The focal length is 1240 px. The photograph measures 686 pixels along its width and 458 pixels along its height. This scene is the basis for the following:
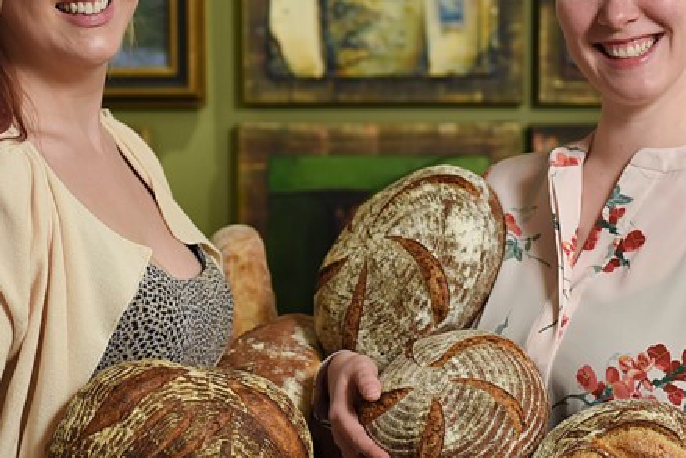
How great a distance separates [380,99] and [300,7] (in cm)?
20

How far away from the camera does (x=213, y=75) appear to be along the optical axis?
212 centimetres

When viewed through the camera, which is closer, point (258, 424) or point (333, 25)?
point (258, 424)

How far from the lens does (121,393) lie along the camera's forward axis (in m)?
1.08

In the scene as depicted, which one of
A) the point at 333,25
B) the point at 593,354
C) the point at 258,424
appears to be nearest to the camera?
the point at 258,424

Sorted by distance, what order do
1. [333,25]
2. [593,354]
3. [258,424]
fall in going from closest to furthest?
[258,424], [593,354], [333,25]

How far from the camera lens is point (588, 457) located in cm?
111

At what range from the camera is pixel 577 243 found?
1379mm

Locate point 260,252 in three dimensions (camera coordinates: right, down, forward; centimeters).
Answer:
(-11, 3, 159)

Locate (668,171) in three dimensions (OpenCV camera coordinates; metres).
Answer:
(0.35, -0.06, 1.34)

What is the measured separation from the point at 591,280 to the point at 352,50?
2.87 ft

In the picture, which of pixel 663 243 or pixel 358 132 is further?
pixel 358 132

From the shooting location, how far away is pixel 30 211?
1.15m

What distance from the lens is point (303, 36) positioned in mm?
2083

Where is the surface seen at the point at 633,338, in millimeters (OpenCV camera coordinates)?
(295, 111, 1261)

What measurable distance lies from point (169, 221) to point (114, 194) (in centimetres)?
8

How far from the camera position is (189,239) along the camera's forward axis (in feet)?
4.48

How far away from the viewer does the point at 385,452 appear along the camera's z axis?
1171 mm

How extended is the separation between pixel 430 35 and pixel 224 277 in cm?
83

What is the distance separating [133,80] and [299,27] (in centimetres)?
29

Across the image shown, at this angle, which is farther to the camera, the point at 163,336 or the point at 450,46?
the point at 450,46

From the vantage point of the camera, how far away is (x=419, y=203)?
4.35 ft

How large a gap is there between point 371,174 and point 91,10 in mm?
913
